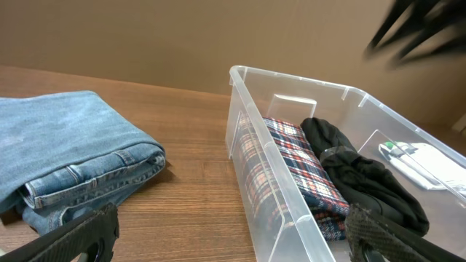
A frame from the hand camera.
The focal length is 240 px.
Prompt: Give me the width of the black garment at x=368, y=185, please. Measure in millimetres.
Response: 69

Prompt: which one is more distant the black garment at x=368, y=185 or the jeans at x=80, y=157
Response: black garment

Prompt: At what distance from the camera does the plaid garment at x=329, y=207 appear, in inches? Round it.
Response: 11

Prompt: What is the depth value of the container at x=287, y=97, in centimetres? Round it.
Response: 44

